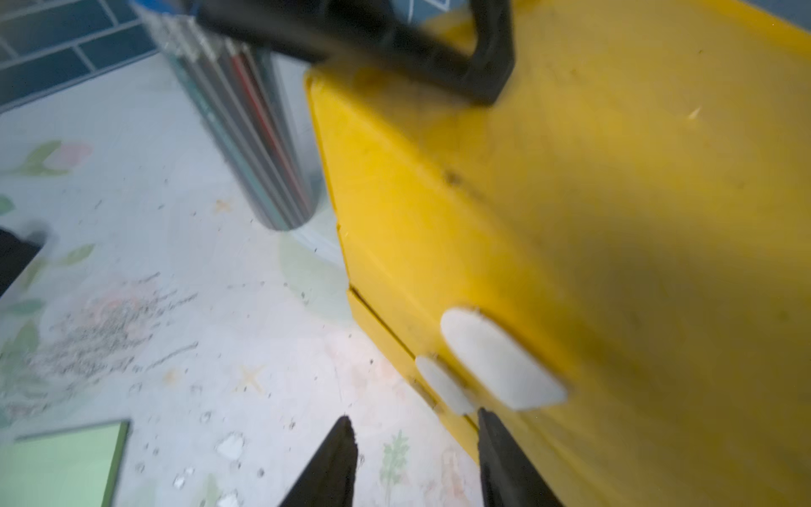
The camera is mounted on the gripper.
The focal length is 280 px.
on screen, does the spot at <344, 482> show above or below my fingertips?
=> below
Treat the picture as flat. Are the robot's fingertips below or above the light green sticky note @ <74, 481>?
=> above
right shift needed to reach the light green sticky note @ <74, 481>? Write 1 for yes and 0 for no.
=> 0
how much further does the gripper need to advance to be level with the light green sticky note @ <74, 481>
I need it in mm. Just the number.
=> 56
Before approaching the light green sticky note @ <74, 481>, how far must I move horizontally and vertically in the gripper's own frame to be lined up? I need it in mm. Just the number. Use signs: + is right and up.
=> [-252, -138]
